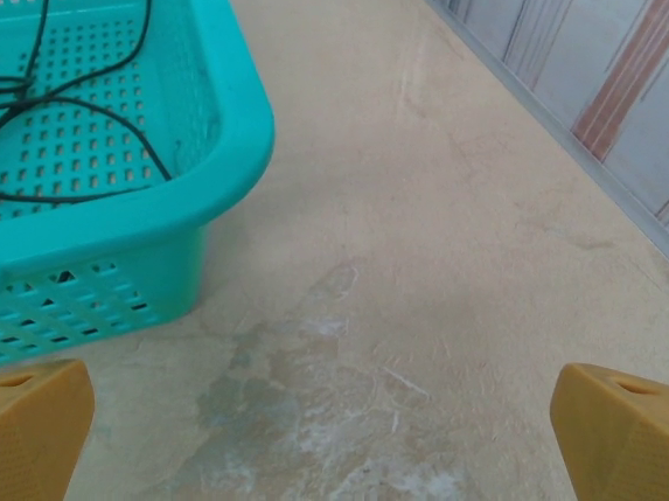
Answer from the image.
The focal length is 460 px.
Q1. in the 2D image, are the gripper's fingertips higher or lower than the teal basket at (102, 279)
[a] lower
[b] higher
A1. a

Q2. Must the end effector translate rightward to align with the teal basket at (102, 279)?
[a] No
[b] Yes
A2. a

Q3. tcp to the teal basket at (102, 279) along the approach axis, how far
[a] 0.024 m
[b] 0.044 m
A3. b

